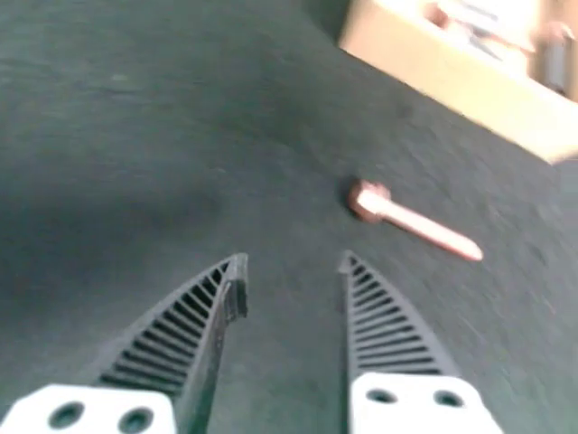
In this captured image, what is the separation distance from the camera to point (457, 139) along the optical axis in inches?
9.52

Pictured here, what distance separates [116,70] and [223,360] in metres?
0.144

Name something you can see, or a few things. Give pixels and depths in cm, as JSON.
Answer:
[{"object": "bolt", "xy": [411, 227], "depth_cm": 21.0}]

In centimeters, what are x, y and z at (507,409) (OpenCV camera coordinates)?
(11.2, 9.7, 20.2)

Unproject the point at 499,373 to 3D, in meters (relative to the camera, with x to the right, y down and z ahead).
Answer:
(0.111, 0.082, 0.207)

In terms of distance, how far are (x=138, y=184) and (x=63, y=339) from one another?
0.227 ft

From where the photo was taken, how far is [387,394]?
0.247ft

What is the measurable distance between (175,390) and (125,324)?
9.7 centimetres

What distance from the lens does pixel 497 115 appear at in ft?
0.780

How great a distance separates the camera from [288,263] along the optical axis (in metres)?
0.193

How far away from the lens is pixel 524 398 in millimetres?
206

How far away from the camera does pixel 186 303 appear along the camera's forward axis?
11.0 cm

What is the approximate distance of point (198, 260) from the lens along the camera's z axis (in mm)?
183

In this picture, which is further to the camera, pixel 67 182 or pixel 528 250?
pixel 528 250

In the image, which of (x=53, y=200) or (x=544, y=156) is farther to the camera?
(x=544, y=156)

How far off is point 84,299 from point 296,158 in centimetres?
11.6

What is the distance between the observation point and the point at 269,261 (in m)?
0.191

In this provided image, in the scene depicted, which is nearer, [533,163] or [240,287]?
[240,287]
